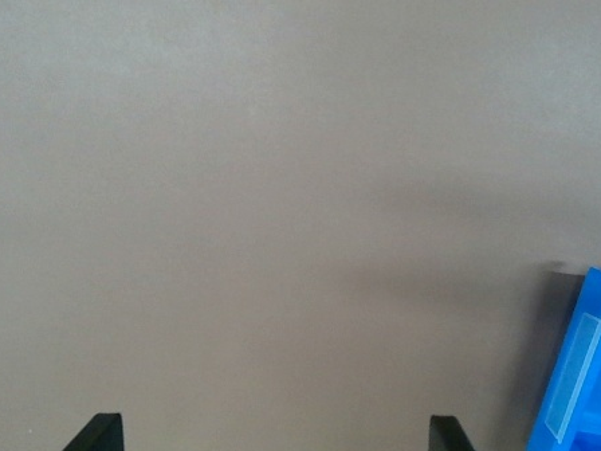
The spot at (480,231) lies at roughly 0.587 m from the camera.
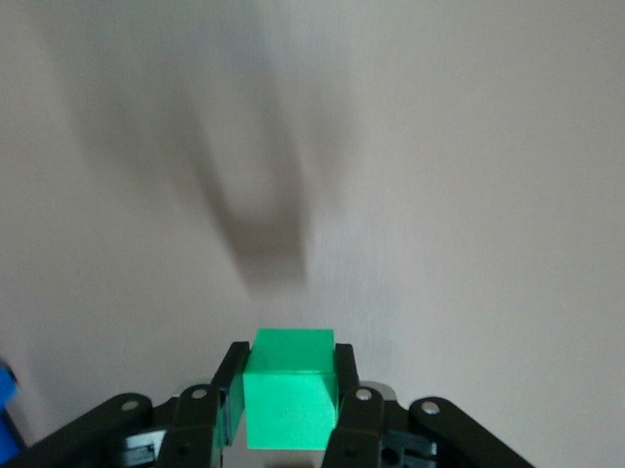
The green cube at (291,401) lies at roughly 0.139 m from the camera.
